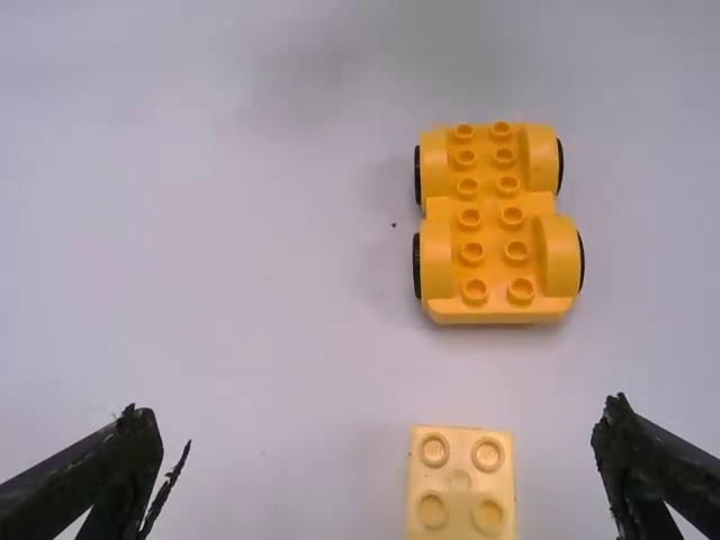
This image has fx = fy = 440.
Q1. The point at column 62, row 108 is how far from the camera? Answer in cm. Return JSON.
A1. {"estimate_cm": 29.6}

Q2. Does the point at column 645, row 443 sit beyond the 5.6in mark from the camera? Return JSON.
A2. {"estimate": false}

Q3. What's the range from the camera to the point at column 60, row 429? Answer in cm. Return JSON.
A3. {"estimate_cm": 17.8}

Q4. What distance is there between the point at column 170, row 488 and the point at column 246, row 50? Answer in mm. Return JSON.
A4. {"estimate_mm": 271}

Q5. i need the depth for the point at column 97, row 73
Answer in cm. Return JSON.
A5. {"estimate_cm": 31.2}

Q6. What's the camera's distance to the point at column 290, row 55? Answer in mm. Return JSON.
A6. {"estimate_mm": 288}

